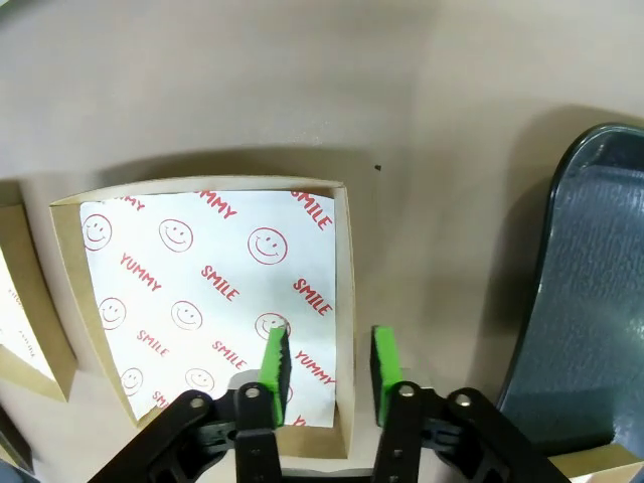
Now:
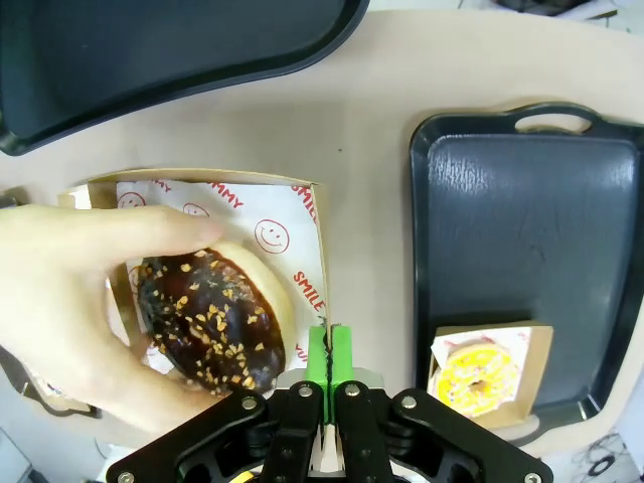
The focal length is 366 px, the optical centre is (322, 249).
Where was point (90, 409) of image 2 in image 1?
[22, 457]
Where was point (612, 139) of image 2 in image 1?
out of view
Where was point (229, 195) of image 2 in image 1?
moved
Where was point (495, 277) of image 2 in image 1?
[595, 398]
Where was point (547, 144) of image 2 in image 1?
out of view
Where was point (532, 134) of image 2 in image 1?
out of view
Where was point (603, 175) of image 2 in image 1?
out of view
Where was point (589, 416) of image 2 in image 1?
out of view
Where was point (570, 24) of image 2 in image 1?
out of view
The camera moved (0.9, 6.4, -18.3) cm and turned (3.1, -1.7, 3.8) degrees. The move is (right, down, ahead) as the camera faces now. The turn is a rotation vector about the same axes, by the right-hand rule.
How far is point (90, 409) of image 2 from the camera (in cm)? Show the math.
Same point in image 1: (22, 457)
Lens distortion: too large to triangulate
Depth by eye ~ 48.4 cm
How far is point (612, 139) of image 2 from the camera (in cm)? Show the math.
Same point in image 1: out of view, so can't triangulate
Depth by eye ~ 27.8 cm
